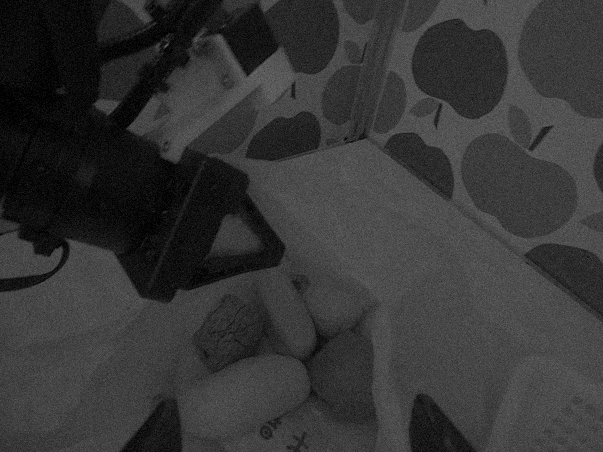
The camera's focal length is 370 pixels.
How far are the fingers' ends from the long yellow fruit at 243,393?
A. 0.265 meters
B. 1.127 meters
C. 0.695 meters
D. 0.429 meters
A

